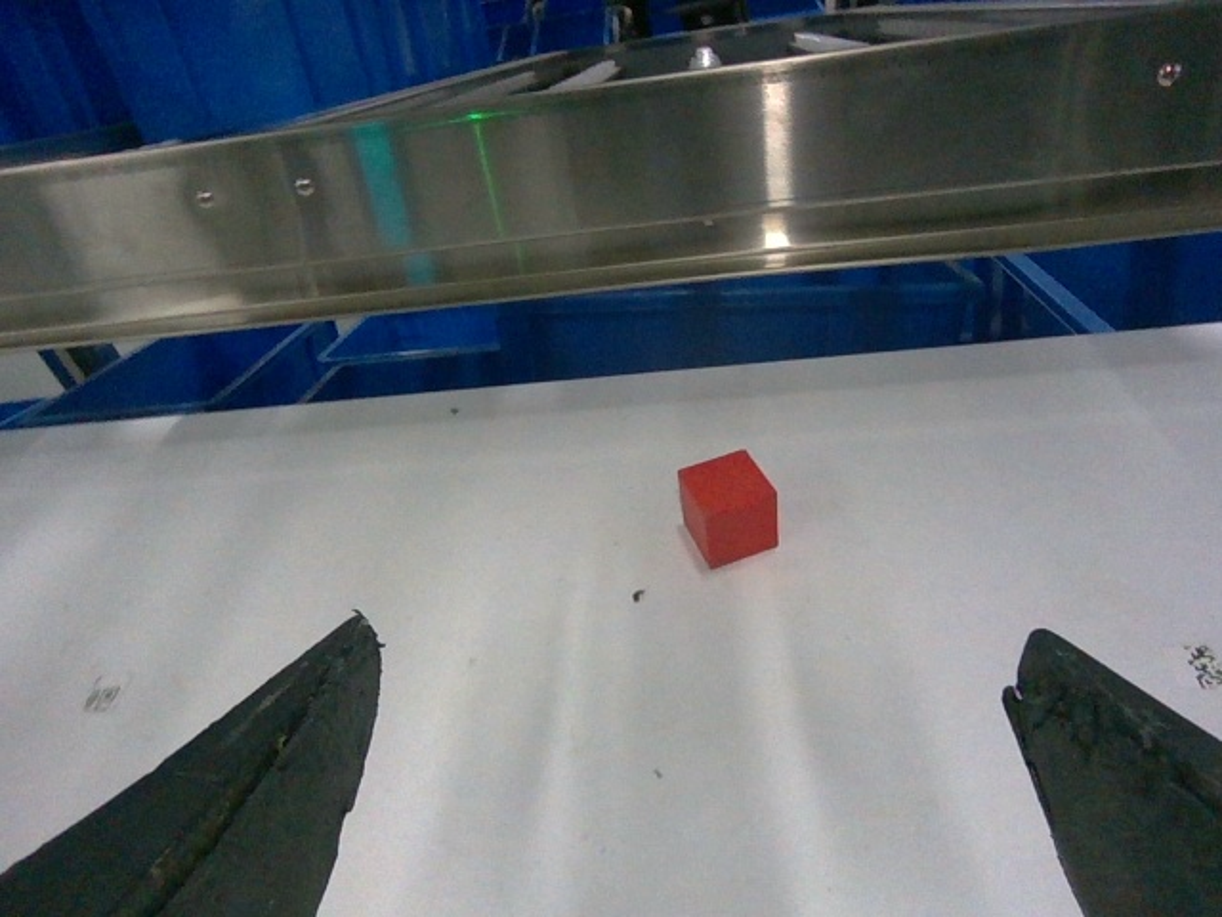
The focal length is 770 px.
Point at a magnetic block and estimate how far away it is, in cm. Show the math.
Pixel: (728, 497)
Edge pixels: (714, 458), (746, 554)
Apparent span = sqrt((746 - 714)^2 + (554 - 458)^2) = 101 px
Actual span: about 4.7 cm
Depth = focal length * actual span / apparent span = 770 * 4.7 / 101 = 35.8 cm
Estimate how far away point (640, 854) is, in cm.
25.9
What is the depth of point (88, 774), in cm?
31.5
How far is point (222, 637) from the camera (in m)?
0.366
